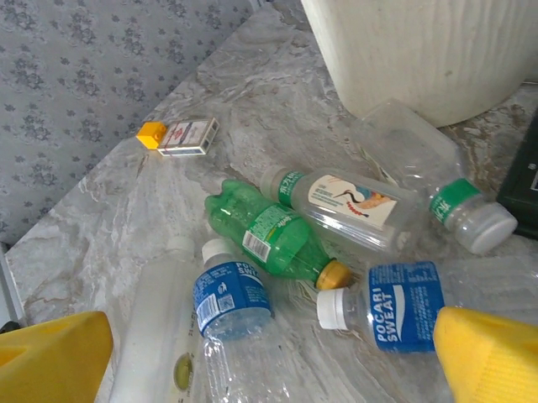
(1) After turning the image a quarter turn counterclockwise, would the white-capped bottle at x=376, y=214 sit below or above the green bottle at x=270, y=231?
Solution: above
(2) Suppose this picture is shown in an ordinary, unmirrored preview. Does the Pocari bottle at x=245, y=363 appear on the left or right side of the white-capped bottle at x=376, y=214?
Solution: left
